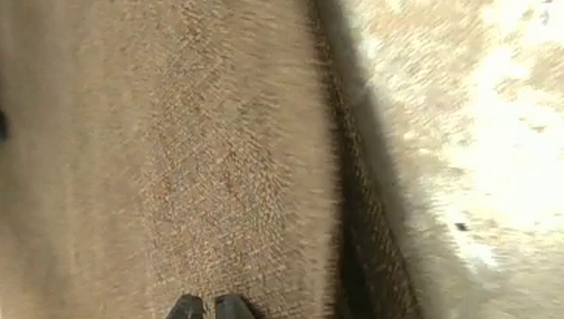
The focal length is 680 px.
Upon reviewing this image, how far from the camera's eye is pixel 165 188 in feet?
0.562

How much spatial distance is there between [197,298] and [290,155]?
44 millimetres

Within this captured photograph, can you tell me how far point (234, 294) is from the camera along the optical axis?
0.140 meters

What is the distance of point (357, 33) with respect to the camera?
0.110 m

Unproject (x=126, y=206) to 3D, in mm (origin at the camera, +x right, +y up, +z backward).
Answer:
(-46, -14, -195)

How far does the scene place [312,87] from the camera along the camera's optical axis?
0.384 feet

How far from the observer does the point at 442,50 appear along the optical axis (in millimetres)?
96

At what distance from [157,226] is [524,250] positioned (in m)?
0.110

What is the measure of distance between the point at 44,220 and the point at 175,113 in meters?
0.132

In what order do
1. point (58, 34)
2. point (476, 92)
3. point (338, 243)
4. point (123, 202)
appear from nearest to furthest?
point (476, 92) → point (338, 243) → point (123, 202) → point (58, 34)

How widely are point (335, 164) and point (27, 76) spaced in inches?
7.36

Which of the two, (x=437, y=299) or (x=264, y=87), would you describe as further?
(x=264, y=87)

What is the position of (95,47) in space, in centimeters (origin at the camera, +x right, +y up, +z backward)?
(-5.6, 3.3, -19.9)

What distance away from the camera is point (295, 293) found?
126mm

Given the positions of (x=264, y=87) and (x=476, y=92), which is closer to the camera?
(x=476, y=92)

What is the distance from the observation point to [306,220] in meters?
0.122

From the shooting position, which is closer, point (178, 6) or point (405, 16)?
point (405, 16)

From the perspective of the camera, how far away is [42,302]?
271mm

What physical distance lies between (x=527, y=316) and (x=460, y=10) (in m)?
0.041

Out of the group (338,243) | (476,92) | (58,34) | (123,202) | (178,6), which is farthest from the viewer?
(58,34)

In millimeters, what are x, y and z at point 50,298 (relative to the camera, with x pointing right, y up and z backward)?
(-95, -56, -263)

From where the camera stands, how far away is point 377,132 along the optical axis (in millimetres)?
108
